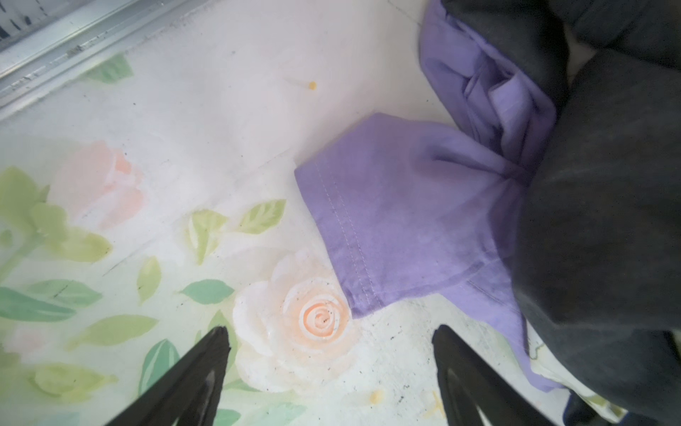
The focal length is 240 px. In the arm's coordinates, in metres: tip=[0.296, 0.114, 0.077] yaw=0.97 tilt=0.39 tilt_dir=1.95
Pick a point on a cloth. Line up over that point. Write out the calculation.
Cloth: pixel (412, 192)
Spot straight below the gripper: (307, 272)
Offset right in the picture ≈ 0.055 m
Offset up in the picture ≈ 0.051 m
Picture right, in the arm's axes = (cos(yaw), sin(yaw)) = (cos(0.97), sin(0.97)) = (0.565, 0.825)
Picture up, in the arm's axes = (-sin(yaw), cos(yaw)) = (-0.825, 0.565)
Move = offset right × picture right + offset up × picture up = 0.055 × (0.565, 0.825) + 0.051 × (-0.825, 0.565) = (-0.011, 0.074) m
Goal = tip + move = (0.296, 0.114) + (-0.011, 0.074) = (0.285, 0.188) m
Distance to move = √((-0.011)² + 0.074²) = 0.075 m
Lined up before moving (within 0.02 m)? 0.075 ≥ 0.02, so no
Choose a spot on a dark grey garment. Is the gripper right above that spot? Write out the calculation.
Dark grey garment: pixel (597, 262)
Spot straight below the gripper: (307, 272)
Offset right in the picture ≈ 0.104 m
Offset up in the picture ≈ 0.029 m
Picture right, in the arm's axes = (cos(yaw), sin(yaw)) = (cos(0.97), sin(0.97)) = (0.565, 0.825)
Picture up, in the arm's axes = (-sin(yaw), cos(yaw)) = (-0.825, 0.565)
Move = offset right × picture right + offset up × picture up = 0.104 × (0.565, 0.825) + 0.029 × (-0.825, 0.565) = (0.035, 0.102) m
Goal = tip + move = (0.296, 0.114) + (0.035, 0.102) = (0.331, 0.216) m
Distance to move = √(0.035² + 0.102²) = 0.108 m
Lined up (within 0.02 m)? 0.108 ≥ 0.02, so no
